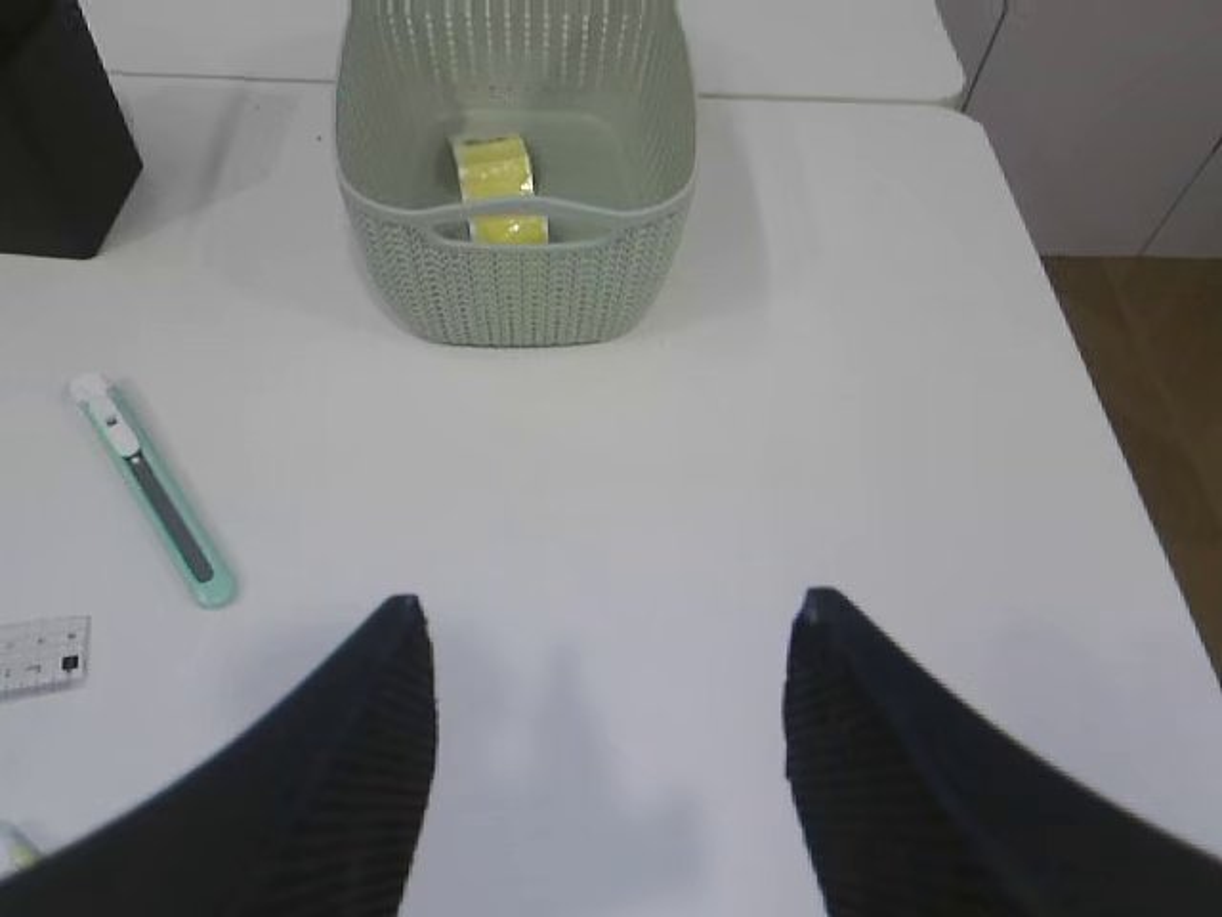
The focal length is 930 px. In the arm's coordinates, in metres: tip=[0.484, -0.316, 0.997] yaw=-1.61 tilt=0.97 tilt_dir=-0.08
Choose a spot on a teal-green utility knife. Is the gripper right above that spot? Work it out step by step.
Teal-green utility knife: pixel (193, 553)
Spot straight below the gripper: (554, 850)
Error right in the picture ~ -0.139 m
Error up in the picture ~ 0.106 m
Picture right, in the arm's axes = (cos(yaw), sin(yaw)) = (cos(-1.61), sin(-1.61)) = (-0.039, -0.999)
Picture up, in the arm's axes = (-sin(yaw), cos(yaw)) = (0.999, -0.039)
Move = error right * picture right + error up * picture up = -0.139 * (-0.039, -0.999) + 0.106 * (0.999, -0.039) = (0.111, 0.135) m
New position = tip + move = (0.484, -0.316) + (0.111, 0.135) = (0.595, -0.181) m
Length of the move = sqrt(0.111**2 + 0.135**2) = 0.175 m
Lined up (within 0.02 m)? 0.175 >= 0.02, so no
